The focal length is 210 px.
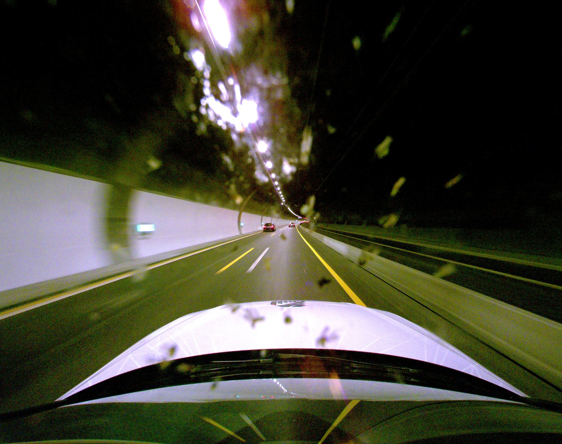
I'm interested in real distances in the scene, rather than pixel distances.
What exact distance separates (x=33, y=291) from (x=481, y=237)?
16.6 metres

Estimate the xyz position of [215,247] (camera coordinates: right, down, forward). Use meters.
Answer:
(-4.45, 1.67, 13.42)

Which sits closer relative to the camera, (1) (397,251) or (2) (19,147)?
(2) (19,147)

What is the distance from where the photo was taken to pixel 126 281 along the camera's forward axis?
18.2ft

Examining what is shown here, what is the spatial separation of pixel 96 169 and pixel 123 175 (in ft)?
3.70

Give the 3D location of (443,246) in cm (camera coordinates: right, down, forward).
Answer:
(886, 141, 1173)

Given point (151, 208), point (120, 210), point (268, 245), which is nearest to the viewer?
point (120, 210)

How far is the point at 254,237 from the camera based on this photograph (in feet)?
73.6

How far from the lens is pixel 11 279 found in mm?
5066

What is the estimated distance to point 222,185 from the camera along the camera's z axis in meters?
17.8

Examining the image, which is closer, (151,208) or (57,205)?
(57,205)

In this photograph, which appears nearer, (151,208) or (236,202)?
(151,208)

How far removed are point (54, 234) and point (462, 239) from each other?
1769 cm

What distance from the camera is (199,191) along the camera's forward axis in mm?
14931

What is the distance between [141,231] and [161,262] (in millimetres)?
2619

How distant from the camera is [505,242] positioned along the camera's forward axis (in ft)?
31.0

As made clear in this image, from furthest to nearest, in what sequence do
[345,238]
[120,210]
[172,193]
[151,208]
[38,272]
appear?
[345,238] → [172,193] → [151,208] → [120,210] → [38,272]

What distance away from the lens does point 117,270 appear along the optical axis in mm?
6632

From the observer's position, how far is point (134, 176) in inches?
347

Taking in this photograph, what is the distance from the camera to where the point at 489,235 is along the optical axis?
33.7 ft

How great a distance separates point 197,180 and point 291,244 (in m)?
7.55

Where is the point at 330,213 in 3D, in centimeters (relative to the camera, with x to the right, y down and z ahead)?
(1126, -189, 5186)

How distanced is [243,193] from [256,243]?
10.7 meters
